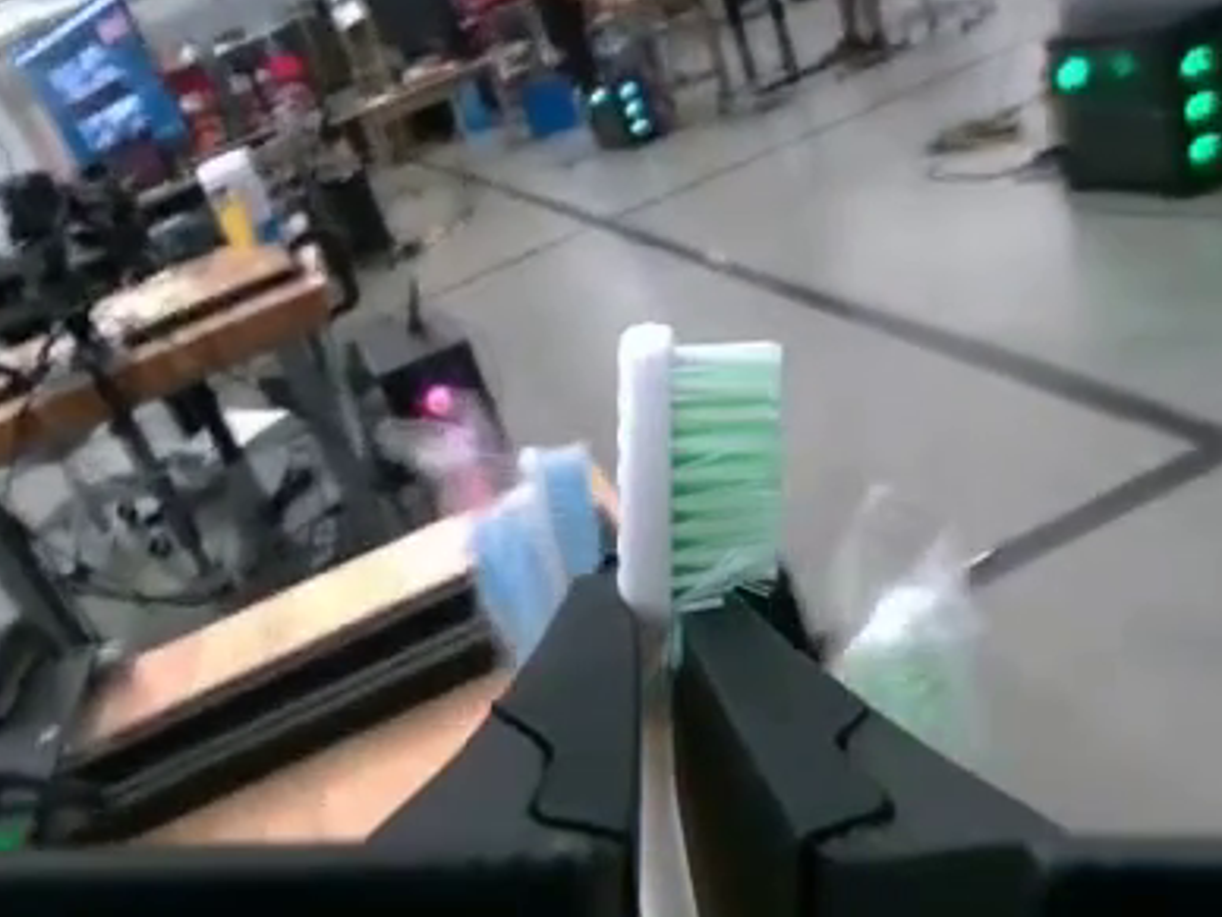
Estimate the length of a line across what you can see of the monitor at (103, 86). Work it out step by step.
Physical span ≈ 39.4 cm
Edge pixels: (62, 20), (138, 143)
Span in pixels = sqrt((138 - 62)^2 + (143 - 20)^2) = 145 px
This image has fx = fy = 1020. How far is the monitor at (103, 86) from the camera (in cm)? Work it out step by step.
Distance from the camera = focal length * physical span / span in pixels = 1020 * 39.4 / 145 = 277.2 cm
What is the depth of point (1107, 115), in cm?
302.9
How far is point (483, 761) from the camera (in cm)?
6.7
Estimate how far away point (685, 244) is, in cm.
420.7
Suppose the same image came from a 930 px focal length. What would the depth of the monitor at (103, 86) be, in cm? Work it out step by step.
Distance from the camera = focal length * physical span / span in pixels = 930 * 39.4 / 145 = 252.7 cm
